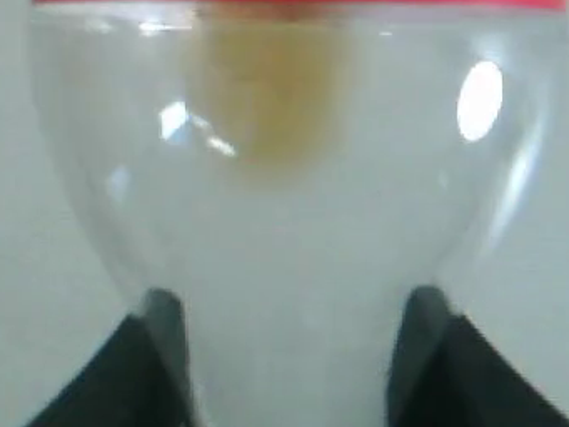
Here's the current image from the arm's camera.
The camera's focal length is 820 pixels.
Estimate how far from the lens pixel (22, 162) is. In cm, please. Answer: 23.3 cm
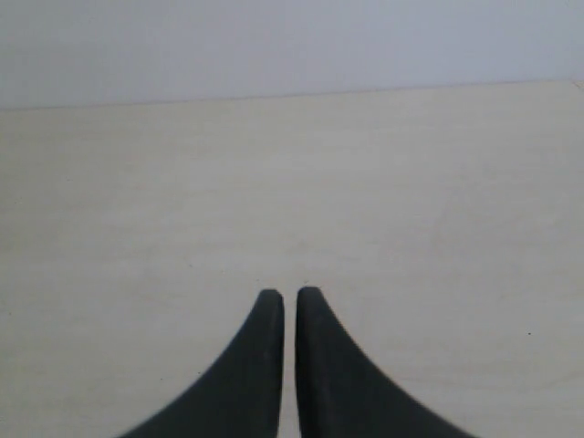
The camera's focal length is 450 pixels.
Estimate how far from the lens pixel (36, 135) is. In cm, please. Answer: 62.0 cm
